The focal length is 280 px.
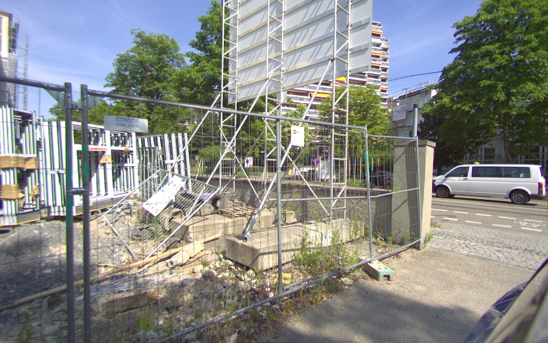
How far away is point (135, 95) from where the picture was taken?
82.6 inches

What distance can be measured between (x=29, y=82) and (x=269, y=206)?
22.5ft

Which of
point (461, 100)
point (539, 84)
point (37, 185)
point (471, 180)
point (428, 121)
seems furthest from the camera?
point (428, 121)

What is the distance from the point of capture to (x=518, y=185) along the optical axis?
46.2 feet

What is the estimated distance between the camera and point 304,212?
732 centimetres

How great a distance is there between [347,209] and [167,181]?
432 cm

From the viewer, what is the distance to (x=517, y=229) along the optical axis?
8.37 meters

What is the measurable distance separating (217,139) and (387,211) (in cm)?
6133

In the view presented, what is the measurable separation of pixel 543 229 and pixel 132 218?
455 inches

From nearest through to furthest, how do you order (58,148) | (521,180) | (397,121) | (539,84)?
(58,148) → (521,180) → (539,84) → (397,121)

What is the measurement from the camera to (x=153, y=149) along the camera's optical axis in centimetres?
1019

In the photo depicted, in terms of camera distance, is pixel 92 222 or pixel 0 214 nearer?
pixel 0 214

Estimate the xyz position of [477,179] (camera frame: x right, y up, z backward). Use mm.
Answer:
(11166, -606, -15313)

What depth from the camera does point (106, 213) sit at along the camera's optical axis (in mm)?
7254

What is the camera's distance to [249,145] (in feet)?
132

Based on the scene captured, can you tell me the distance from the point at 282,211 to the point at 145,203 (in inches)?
127

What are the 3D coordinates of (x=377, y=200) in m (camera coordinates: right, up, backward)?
(2.23, -0.65, -5.91)

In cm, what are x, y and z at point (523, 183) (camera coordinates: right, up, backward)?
(1247, -71, -1393)

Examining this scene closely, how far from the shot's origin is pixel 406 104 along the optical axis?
39.0 metres

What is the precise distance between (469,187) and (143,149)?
16.5m

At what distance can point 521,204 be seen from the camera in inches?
530

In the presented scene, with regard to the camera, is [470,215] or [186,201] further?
[470,215]

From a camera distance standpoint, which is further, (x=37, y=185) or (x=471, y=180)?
(x=471, y=180)
